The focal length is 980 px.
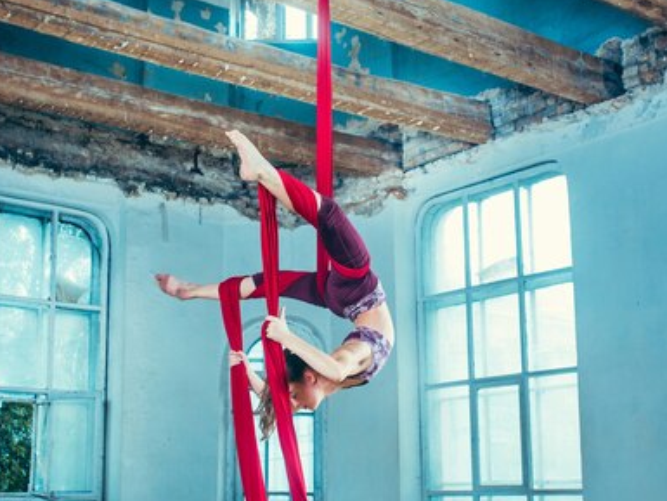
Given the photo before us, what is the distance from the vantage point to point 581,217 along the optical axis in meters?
6.06

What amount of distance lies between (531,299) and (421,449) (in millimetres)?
1389

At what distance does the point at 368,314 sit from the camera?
13.7 feet

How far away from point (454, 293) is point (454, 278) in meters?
0.14

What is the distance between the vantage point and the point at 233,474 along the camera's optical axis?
24.7ft

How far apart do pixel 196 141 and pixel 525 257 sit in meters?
2.40

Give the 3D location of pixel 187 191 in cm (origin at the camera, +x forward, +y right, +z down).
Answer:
(775, -114, -46)

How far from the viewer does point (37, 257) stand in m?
7.02

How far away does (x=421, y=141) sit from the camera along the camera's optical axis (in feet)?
23.8

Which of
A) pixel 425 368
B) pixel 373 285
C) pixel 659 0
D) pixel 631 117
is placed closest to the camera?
pixel 373 285

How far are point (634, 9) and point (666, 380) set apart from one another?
79.0 inches

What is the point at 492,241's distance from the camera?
6.70 metres

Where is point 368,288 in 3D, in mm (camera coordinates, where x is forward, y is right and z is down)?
(4084, 144, 159)

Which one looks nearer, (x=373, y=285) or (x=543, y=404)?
(x=373, y=285)

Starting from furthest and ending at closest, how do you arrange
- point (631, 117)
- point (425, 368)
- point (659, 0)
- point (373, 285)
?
point (425, 368) → point (631, 117) → point (659, 0) → point (373, 285)

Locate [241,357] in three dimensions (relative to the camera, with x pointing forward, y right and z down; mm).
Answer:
(3990, -373, 437)

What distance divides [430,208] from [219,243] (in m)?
1.74

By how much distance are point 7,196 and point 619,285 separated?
4.16 meters

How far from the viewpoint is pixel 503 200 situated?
6716 millimetres

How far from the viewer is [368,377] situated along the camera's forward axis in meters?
4.20

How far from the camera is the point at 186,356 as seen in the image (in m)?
7.46

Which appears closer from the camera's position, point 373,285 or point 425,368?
point 373,285
